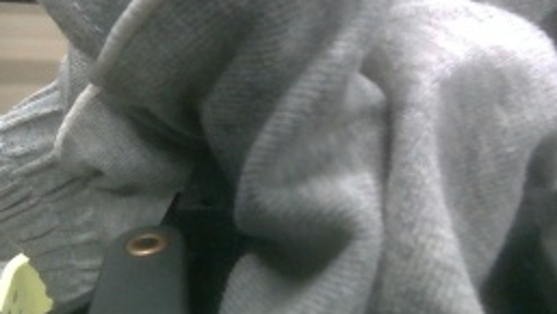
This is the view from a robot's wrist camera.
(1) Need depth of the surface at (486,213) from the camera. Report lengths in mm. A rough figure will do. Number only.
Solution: 69
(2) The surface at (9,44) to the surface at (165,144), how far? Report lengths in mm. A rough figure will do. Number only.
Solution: 1418
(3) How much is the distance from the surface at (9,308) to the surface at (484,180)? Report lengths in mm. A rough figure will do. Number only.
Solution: 293
